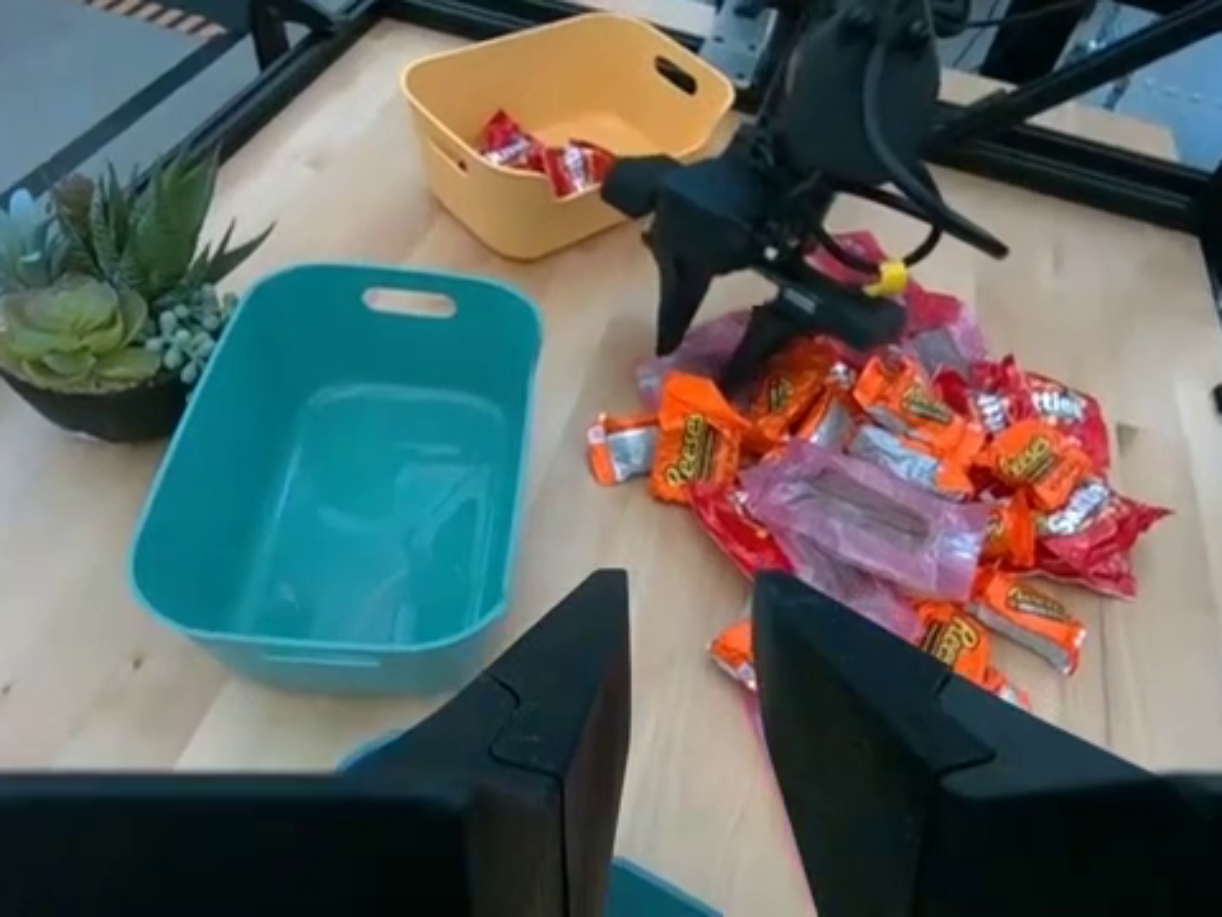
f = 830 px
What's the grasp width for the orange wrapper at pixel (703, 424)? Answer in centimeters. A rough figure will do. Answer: 4 centimeters
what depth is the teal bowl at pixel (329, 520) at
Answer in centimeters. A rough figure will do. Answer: 41 centimeters
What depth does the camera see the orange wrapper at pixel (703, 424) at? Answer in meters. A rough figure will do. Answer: 0.44 meters
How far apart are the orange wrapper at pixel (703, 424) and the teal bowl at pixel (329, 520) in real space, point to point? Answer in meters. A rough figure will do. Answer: 0.20 meters
